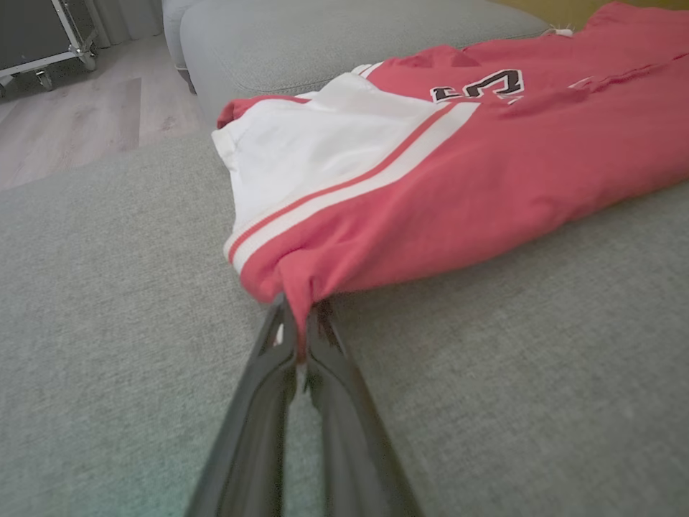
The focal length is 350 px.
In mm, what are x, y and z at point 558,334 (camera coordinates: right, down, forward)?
(68, 24, 118)

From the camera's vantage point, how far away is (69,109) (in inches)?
60.21

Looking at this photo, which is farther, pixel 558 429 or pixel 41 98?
pixel 41 98

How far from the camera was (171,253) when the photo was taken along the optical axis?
0.152m

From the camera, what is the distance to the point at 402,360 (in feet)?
0.367

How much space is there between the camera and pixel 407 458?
0.093 m

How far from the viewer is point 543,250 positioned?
14.4 centimetres

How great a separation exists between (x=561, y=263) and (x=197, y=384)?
0.450 feet

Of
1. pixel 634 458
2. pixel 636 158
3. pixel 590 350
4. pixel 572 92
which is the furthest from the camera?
pixel 572 92

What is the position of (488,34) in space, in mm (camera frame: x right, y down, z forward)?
(215, -338, 561)

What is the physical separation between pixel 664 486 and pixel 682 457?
1.0 cm

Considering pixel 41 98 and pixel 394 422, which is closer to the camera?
pixel 394 422

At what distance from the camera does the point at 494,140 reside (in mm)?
157

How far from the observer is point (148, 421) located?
0.322 ft

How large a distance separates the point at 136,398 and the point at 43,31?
8.286ft

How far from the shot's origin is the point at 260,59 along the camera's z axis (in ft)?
1.694

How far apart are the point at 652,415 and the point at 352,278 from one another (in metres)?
0.090

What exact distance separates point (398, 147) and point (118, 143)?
1381mm

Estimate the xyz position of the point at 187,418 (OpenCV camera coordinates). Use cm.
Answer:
(-4.7, 4.9, 9.9)

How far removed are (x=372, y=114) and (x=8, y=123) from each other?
85.26 inches

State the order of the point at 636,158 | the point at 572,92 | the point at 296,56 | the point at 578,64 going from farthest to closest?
1. the point at 296,56
2. the point at 578,64
3. the point at 572,92
4. the point at 636,158

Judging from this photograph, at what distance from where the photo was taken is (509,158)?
0.489ft

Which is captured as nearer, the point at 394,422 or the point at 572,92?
the point at 394,422
